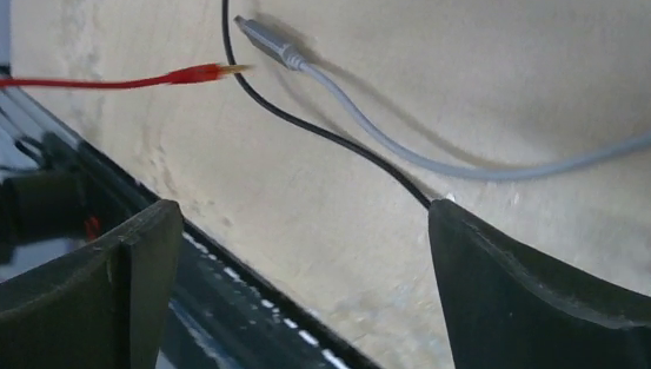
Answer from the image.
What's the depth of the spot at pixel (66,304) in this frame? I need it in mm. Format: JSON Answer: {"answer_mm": 80}
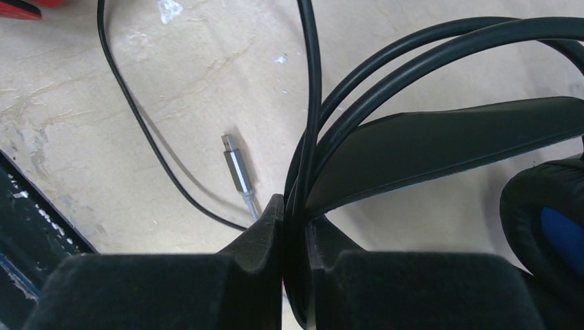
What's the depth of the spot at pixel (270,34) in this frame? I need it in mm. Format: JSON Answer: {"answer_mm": 210}
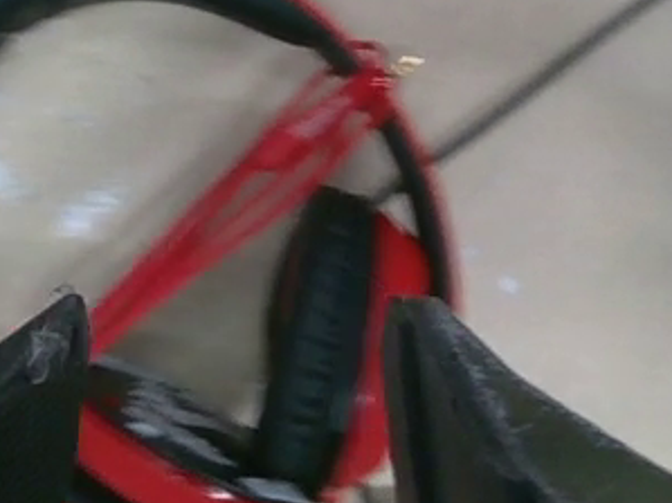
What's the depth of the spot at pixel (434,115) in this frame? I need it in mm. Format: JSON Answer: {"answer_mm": 341}
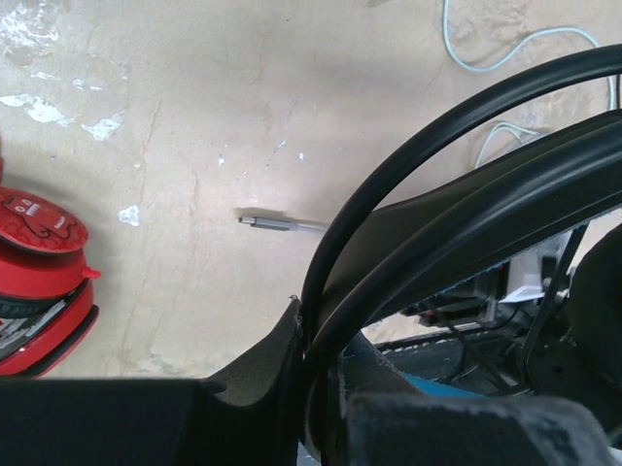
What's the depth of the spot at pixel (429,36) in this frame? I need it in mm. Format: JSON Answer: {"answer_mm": 385}
